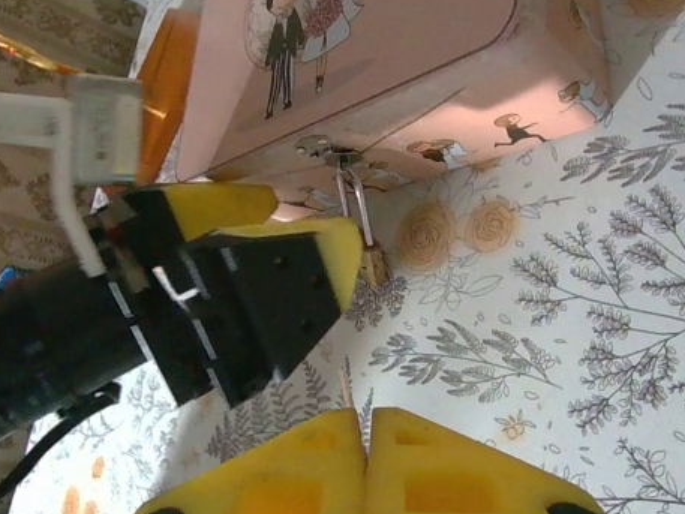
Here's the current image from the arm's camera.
Looking through the camera, the point at column 391, row 474 is about 72 mm away.
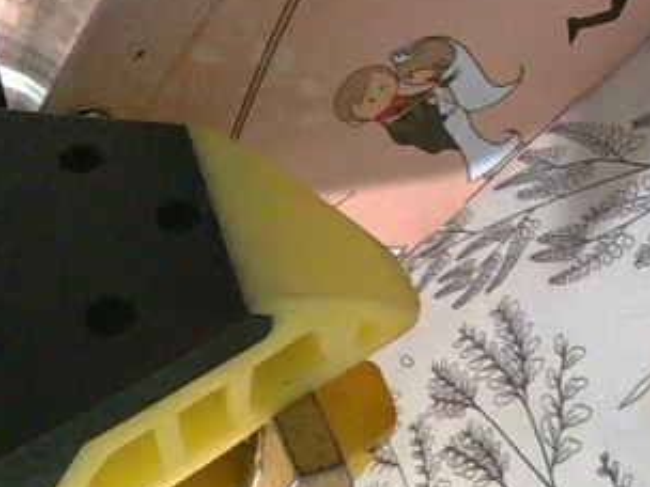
Looking through the camera, the point at column 638, row 182 is about 143 mm away.
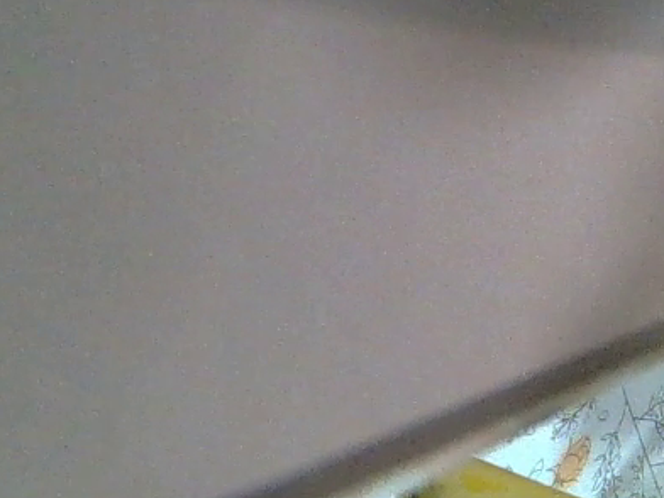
Looking through the camera, the point at column 632, row 400 is about 251 mm away.
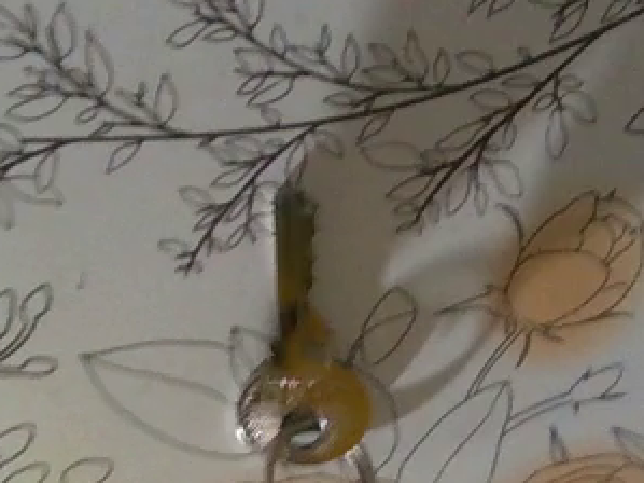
Looking through the camera, the point at column 584, row 238 is about 108 mm away.
